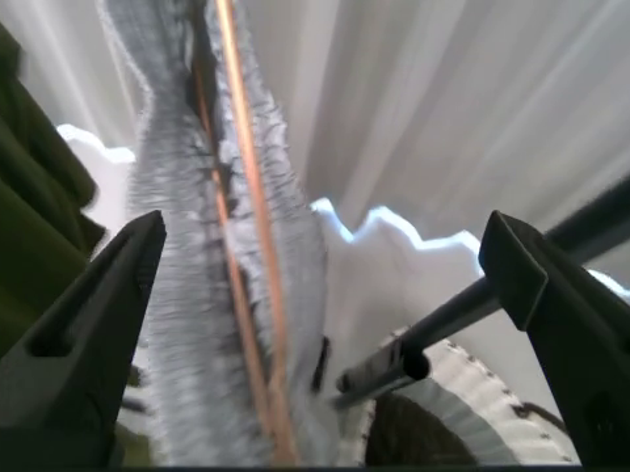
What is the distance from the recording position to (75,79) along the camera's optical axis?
40.44 inches

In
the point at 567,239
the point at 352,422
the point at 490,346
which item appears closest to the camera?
the point at 567,239

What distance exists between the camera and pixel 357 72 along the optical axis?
0.828 metres

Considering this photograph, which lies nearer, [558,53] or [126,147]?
[558,53]

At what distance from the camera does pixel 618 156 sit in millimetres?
856

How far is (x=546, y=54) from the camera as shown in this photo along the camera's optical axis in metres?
0.714

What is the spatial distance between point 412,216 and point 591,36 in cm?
66.2

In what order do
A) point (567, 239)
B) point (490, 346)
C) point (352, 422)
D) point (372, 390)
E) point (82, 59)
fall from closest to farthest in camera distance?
point (567, 239)
point (372, 390)
point (352, 422)
point (82, 59)
point (490, 346)

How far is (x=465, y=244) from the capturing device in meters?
1.326

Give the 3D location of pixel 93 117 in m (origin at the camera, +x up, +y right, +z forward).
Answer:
(0.334, -0.621, 1.145)

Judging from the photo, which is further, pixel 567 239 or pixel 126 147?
pixel 126 147

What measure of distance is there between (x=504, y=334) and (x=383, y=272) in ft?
1.274

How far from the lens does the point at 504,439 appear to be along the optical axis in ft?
2.500

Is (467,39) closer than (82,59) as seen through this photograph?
Yes

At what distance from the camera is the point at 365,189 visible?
1154 millimetres

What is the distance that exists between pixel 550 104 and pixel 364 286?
2.158 ft

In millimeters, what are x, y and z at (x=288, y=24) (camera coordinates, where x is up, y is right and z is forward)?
(387, -50, 766)

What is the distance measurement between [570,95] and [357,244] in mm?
676

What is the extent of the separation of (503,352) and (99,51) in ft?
4.288

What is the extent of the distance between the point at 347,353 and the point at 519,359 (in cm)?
49.6

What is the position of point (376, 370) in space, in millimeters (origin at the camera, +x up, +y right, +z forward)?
(-136, 61, 431)

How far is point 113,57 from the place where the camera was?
950 mm

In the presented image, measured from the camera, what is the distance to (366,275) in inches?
49.29
